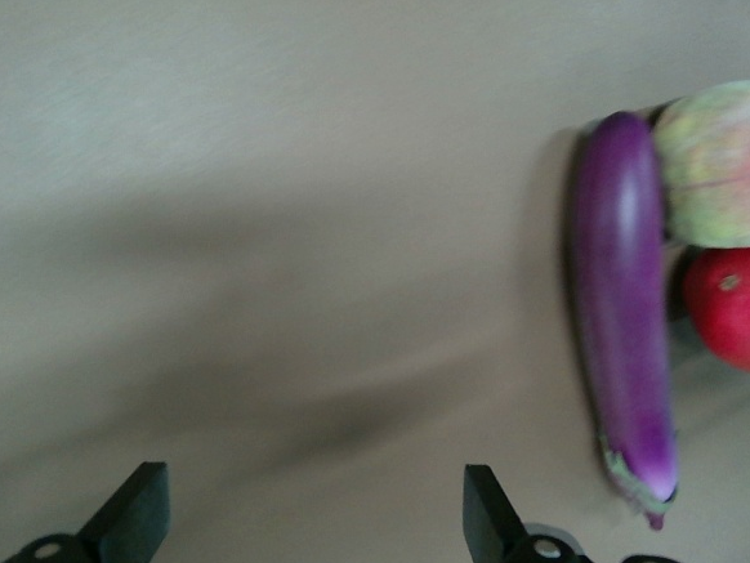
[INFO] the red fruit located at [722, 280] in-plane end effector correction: Right 203 millimetres, up 57 millimetres.
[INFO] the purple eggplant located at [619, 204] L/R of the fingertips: Right.
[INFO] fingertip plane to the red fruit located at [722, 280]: 97 millimetres.
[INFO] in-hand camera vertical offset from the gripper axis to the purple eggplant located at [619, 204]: Up 94 millimetres.
